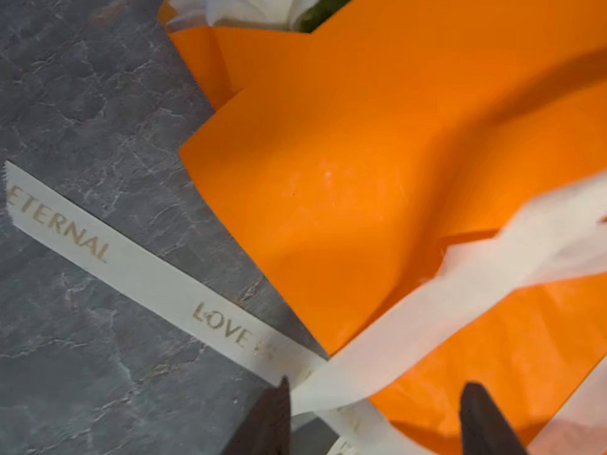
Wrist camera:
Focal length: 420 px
The cream ribbon @ <567, 234> sits 12.2 cm from the gripper's fingertips.
